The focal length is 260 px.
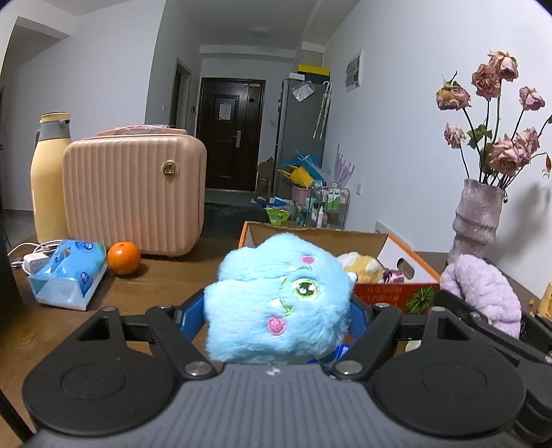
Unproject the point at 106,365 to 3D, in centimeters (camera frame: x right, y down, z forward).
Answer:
(-4.6, 3.7, 5.2)

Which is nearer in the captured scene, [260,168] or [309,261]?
[309,261]

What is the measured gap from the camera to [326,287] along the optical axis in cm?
12.3

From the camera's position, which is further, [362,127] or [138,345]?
[362,127]

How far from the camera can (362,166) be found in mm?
1861

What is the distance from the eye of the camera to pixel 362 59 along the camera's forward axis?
1.769m

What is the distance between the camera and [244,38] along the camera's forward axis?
10.926 feet

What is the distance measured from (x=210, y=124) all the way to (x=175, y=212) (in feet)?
14.720

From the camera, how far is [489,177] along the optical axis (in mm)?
462

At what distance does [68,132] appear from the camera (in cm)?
43.0

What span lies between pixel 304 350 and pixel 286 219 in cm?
267.3

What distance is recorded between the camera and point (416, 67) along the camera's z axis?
1.044 meters

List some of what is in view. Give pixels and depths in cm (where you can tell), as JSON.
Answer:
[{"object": "yellow bottle", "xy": [47, 179]}, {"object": "pink ribbed case", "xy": [135, 193], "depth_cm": 42.2}, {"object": "towel", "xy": [483, 293], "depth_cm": 12.7}, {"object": "fluffy blue plush toy", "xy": [276, 296], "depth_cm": 11.8}, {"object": "yellow plush", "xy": [362, 267], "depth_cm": 37.5}, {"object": "brown table", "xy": [155, 286], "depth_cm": 38.9}]

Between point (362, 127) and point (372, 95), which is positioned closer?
point (372, 95)

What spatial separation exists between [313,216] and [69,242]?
204.5 centimetres

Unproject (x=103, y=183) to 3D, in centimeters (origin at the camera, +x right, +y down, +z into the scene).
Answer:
(-32.4, -8.9, 40.5)

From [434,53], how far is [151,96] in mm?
2610

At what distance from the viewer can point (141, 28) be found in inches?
73.05
